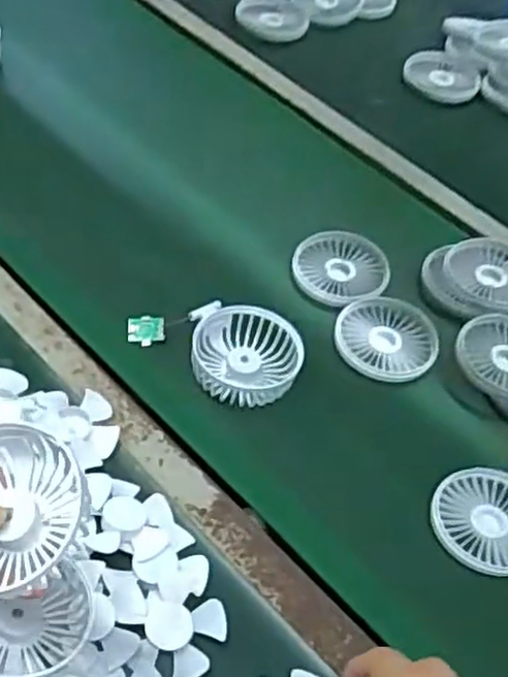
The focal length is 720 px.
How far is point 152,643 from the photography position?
1.411ft

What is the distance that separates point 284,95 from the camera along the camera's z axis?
0.947 metres

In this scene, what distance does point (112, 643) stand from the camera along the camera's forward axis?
0.421 metres

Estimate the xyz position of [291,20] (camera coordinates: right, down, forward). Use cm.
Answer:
(3.5, -38.7, 107.2)

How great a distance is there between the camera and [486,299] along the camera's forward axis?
72.3 cm

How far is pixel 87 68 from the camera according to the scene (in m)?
1.008

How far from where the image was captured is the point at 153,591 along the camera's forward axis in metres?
0.456

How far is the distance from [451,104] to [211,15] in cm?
33.7

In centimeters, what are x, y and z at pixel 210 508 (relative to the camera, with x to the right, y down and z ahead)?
(-3.2, 12.6, 52.0)

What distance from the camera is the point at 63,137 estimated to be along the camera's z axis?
2.990ft

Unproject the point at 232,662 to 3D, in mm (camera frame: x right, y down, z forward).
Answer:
(-12, 208, 432)

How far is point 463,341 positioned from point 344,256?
0.140 meters

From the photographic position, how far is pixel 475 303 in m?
0.718

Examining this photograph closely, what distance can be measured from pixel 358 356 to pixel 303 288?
0.094 metres

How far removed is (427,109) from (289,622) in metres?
0.704

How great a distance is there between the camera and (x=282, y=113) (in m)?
0.936

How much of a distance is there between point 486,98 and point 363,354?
18.75 inches
